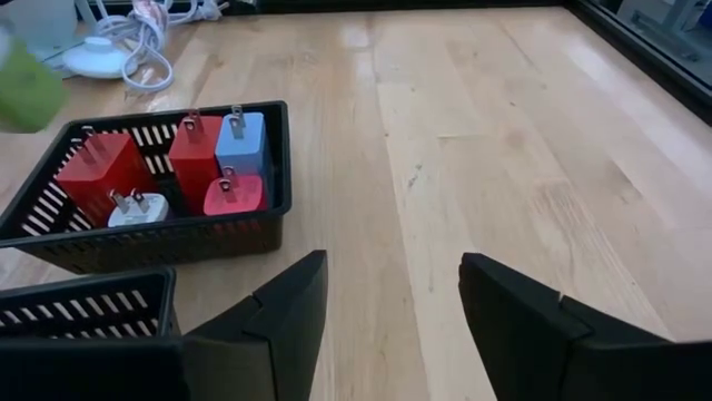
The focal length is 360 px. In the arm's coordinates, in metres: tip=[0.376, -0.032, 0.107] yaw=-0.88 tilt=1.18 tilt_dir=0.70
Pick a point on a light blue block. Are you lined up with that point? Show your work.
Light blue block: at (239, 139)
Spot straight below the gripper: (384, 388)
Offset right in the image ≈ -0.087 m
Offset up in the image ≈ 0.125 m
Image right, in the arm's axes = (cos(yaw), sin(yaw)) = (cos(-0.88), sin(-0.88)) = (0.637, -0.771)
Image up, in the arm's axes = (-sin(yaw), cos(yaw)) = (0.771, 0.637)
Move = offset right × image right + offset up × image up = -0.087 × (0.637, -0.771) + 0.125 × (0.771, 0.637) = (0.041, 0.147) m
New position = tip + move = (0.376, -0.032) + (0.041, 0.147) = (0.417, 0.115) m
Distance to move = √(0.041² + 0.147²) = 0.153 m
Lined up (within 0.02 m)? 0.153 ≥ 0.02, so no
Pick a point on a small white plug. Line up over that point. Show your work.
Small white plug: at (139, 206)
Spot straight below the gripper: (384, 388)
Offset right in the image ≈ -0.143 m
Offset up in the image ≈ 0.086 m
Image right, in the arm's axes = (cos(yaw), sin(yaw)) = (cos(-0.88), sin(-0.88)) = (0.637, -0.771)
Image up, in the arm's axes = (-sin(yaw), cos(yaw)) = (0.771, 0.637)
Move = offset right × image right + offset up × image up = -0.143 × (0.637, -0.771) + 0.086 × (0.771, 0.637) = (-0.025, 0.165) m
New position = tip + move = (0.376, -0.032) + (-0.025, 0.165) = (0.351, 0.133) m
Distance to move = √((-0.025)² + 0.165²) = 0.167 m
Already lined up (within 0.02 m)? 0.167 ≥ 0.02, so no
